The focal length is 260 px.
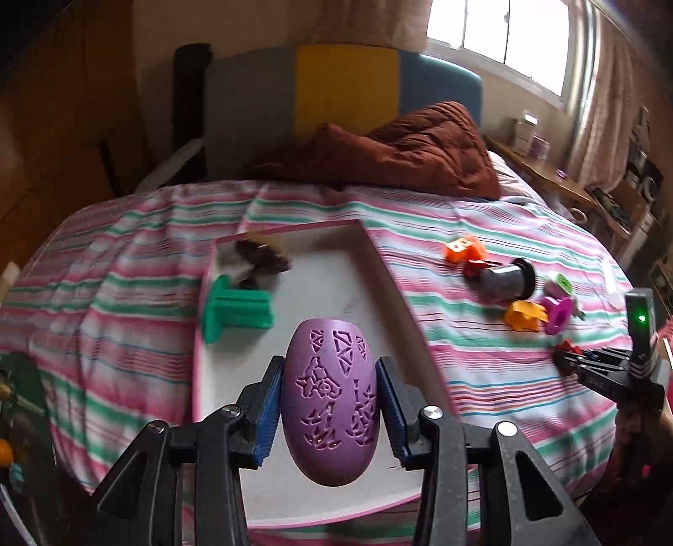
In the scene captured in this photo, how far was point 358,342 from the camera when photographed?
11.2 centimetres

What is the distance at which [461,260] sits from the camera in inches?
12.80

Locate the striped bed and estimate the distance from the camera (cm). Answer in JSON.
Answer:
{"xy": [126, 268], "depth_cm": 30.1}

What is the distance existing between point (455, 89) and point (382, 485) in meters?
1.18

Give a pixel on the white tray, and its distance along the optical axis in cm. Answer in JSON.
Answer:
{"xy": [379, 268], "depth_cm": 27.7}

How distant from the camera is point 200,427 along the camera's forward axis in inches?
2.62

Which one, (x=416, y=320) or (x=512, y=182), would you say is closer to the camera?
(x=416, y=320)

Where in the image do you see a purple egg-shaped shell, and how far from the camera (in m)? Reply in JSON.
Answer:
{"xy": [329, 399], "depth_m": 0.092}

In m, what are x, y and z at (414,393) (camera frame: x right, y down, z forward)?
(0.031, 0.037, 0.088)

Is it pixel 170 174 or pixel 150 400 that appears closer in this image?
pixel 150 400

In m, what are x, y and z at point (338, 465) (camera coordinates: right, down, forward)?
(0.003, 0.063, 0.079)

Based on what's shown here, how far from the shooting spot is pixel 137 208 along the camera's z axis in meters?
0.40

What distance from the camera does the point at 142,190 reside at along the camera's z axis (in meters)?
0.54

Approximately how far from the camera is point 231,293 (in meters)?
0.22

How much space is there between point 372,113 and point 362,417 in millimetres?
997

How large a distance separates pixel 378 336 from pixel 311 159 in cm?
32.2

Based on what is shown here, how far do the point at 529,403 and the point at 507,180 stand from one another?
0.63 metres

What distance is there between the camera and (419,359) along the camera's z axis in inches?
8.40

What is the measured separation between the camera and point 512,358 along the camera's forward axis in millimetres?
229

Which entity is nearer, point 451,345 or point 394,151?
point 451,345
